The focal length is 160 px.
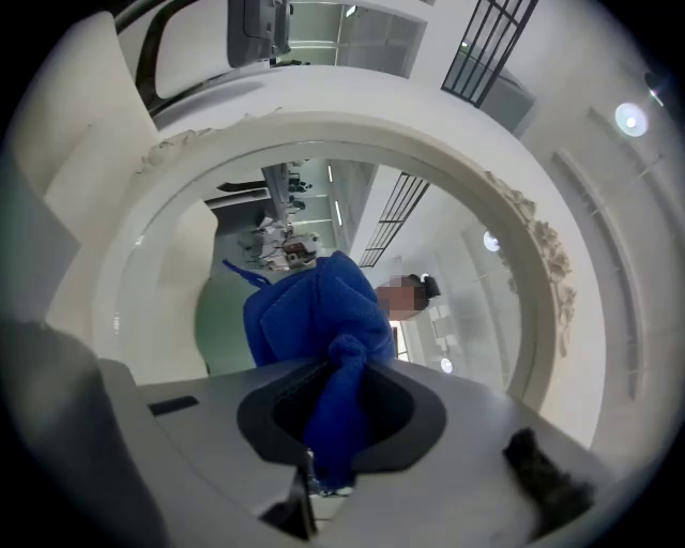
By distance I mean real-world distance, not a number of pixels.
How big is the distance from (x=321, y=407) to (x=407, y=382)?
50 millimetres

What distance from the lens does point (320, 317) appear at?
10.4cm

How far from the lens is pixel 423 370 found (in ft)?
0.239

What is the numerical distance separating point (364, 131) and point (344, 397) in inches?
12.13

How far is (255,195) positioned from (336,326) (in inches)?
33.37

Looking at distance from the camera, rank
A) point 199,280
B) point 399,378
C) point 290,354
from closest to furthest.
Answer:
point 399,378
point 290,354
point 199,280

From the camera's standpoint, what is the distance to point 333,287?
0.108m

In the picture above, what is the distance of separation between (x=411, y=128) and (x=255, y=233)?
3242mm

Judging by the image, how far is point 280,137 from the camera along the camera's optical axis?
0.591ft

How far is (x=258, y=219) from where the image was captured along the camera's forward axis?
0.844m

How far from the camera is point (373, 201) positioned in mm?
3203

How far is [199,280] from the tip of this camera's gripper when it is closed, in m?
0.610

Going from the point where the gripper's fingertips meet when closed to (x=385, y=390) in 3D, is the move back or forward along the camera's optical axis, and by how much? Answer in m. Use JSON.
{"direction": "back", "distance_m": 0.036}

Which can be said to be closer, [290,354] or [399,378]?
[399,378]

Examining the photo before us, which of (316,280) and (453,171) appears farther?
(453,171)

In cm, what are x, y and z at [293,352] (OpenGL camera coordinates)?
(-3.5, -5.3, -10.1)

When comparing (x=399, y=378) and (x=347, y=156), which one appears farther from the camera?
(x=347, y=156)

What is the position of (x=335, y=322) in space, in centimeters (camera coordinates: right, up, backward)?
(-0.7, -3.2, -10.3)

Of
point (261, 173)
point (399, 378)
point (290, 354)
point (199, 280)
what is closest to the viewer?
point (399, 378)

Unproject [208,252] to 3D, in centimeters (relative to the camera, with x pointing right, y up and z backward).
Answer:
(-55.5, 9.0, -53.4)

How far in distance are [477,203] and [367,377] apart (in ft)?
1.019

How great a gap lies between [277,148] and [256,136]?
0.035m

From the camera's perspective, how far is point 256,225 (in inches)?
34.61

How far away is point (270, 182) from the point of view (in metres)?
0.662

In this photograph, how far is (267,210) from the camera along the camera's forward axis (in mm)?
800

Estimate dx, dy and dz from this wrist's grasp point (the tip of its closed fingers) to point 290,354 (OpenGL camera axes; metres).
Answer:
(-0.031, -0.002, 0.006)

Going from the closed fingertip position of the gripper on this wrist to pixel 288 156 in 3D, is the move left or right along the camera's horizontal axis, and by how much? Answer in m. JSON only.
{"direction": "left", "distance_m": 0.079}
